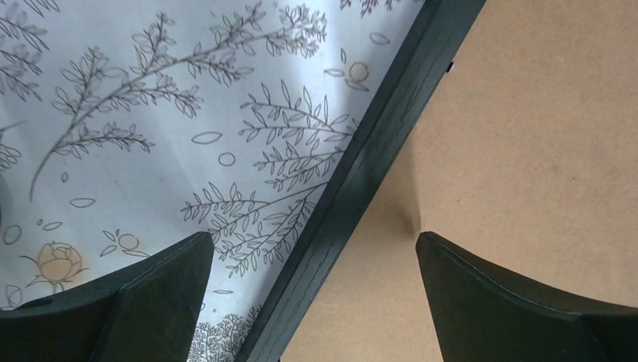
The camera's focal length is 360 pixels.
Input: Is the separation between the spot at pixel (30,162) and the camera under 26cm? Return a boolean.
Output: True
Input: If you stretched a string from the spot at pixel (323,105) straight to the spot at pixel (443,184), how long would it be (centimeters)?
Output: 6.2
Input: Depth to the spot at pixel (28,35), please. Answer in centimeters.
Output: 11.8
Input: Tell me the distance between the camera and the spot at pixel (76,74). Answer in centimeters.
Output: 12.3
